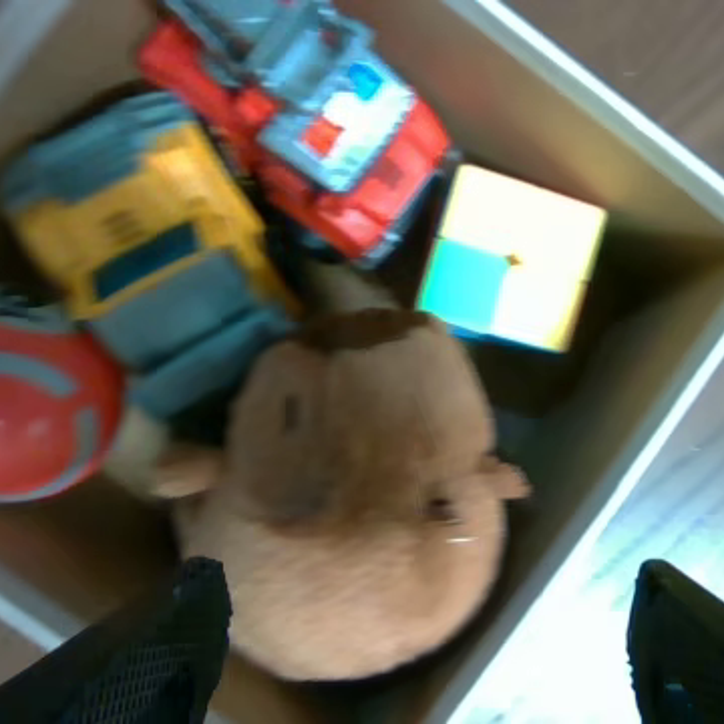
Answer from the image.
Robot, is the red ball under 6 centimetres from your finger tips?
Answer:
no
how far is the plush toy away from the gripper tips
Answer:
6.6 centimetres
